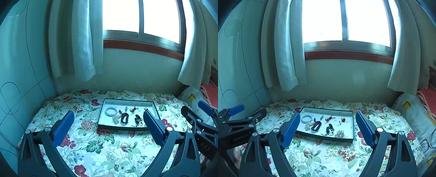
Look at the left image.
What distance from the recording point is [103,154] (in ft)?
0.856

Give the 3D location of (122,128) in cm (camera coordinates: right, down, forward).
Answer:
(6.4, 18.9, 35.6)

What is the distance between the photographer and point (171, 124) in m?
0.359

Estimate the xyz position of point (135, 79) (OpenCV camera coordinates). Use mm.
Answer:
(233, -79, 720)

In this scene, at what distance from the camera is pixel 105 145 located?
0.975 feet

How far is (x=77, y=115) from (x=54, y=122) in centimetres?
15.2

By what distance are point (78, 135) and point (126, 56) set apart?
0.630 metres

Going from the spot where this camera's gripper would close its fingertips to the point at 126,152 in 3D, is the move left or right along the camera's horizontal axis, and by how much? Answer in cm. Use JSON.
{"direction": "right", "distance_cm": 7.2}

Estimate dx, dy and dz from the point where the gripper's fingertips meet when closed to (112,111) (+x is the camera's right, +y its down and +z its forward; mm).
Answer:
(21, 107, 353)

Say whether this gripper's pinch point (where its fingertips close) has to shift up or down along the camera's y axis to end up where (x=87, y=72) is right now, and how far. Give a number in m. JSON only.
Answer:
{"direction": "up", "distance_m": 0.128}

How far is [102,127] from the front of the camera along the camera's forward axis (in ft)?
1.223

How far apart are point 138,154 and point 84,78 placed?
510mm

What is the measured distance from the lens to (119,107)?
0.515 m

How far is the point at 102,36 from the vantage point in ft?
1.636

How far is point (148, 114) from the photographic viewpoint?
3.81 inches

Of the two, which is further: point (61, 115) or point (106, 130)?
point (61, 115)

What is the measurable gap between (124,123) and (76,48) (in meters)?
0.490

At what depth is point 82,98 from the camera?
62.1 cm

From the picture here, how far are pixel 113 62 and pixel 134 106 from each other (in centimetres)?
37.5

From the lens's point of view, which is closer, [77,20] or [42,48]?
[77,20]

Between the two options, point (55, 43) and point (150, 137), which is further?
point (55, 43)

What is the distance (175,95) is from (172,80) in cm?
23.2

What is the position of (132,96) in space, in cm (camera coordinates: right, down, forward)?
(18.1, 6.9, 62.3)

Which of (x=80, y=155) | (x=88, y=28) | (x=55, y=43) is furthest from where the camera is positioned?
(x=55, y=43)

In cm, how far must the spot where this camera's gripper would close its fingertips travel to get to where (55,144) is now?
9.3

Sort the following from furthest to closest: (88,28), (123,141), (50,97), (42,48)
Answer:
(50,97), (42,48), (88,28), (123,141)

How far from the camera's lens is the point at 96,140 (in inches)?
12.68
